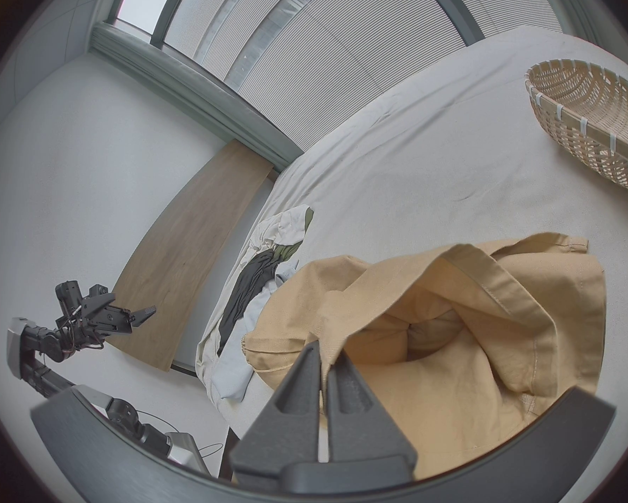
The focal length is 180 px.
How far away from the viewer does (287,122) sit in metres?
1.137

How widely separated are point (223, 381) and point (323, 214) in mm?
498

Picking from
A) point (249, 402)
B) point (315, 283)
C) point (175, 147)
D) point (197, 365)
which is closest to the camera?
point (315, 283)

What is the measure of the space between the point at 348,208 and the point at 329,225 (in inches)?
2.44

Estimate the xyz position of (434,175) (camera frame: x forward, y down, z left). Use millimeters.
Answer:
(261, -129, -205)

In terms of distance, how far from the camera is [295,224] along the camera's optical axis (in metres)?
0.550

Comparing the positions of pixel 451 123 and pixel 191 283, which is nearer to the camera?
pixel 451 123

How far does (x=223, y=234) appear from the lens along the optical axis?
0.990 m

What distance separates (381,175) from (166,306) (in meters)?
1.010

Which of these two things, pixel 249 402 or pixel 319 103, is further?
pixel 319 103

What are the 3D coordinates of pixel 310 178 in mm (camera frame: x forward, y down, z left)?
(741, -309, 18)

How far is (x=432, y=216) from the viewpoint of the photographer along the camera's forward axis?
231 mm

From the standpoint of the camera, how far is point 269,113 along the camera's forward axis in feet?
3.628

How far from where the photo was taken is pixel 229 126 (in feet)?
3.567

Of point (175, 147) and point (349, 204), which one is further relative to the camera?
point (175, 147)

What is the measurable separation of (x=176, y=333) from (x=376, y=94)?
1.683 m

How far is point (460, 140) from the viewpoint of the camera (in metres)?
0.242

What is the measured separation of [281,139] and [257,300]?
3.845ft

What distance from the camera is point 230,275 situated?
853 millimetres

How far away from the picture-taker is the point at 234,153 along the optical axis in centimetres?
117.3

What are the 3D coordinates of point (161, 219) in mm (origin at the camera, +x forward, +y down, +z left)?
(787, -160, 802)

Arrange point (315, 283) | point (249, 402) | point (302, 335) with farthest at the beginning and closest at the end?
point (249, 402), point (315, 283), point (302, 335)

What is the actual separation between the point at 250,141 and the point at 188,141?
461mm
